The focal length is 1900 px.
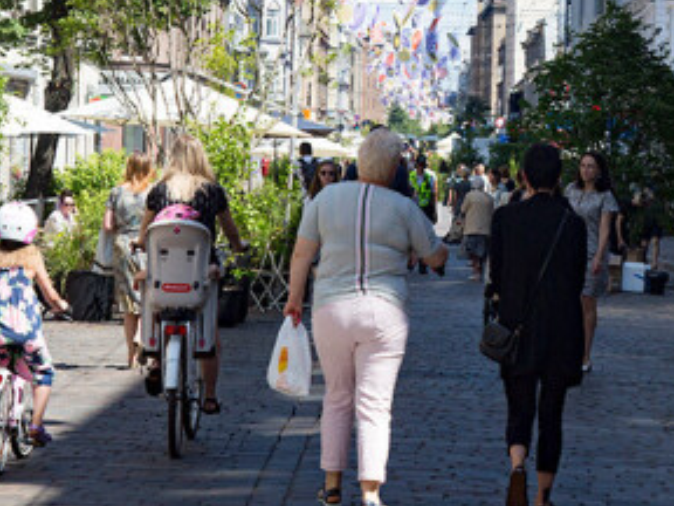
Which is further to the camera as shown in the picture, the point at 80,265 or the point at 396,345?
the point at 80,265

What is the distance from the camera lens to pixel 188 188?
11.1 metres

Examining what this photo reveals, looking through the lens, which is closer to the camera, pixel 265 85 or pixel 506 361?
pixel 506 361

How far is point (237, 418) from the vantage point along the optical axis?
12.4 meters

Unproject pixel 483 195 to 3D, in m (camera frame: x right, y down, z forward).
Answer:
(2.16, -0.85, 27.97)

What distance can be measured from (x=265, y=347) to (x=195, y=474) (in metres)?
7.54

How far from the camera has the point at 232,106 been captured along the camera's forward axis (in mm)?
32987

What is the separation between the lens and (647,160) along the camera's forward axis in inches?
1239

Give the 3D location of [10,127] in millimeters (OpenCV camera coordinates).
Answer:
(-4877, -1872, 28453)

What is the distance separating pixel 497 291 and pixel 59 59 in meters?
28.7

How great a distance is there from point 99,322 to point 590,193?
601 cm

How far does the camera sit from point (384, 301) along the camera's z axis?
28.4 ft

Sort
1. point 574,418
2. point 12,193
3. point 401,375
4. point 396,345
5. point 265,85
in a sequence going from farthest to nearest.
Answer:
point 12,193 > point 265,85 > point 401,375 > point 574,418 > point 396,345

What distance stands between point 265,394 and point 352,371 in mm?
5076

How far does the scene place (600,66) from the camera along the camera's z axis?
1243 inches

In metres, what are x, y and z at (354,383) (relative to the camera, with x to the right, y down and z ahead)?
(0.08, 0.60, 8.80)

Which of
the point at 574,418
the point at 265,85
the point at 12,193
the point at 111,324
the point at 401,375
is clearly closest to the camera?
the point at 574,418

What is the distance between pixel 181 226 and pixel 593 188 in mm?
6486

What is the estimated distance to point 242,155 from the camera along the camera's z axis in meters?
21.8

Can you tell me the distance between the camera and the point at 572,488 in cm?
990

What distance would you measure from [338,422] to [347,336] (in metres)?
0.47

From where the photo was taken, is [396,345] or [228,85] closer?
[396,345]

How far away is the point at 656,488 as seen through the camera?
10.00 m
